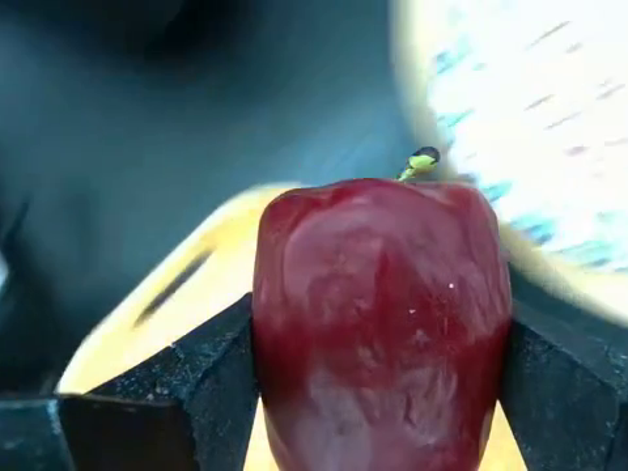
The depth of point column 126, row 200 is 259 mm.
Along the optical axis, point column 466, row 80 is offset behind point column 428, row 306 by 152 mm.
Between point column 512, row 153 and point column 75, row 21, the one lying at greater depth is point column 75, row 21.
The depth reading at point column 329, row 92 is 244 mm.
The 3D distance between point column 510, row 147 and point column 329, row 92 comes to 105 mm.
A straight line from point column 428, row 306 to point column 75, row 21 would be 289 mm long.
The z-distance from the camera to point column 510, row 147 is 210 mm.
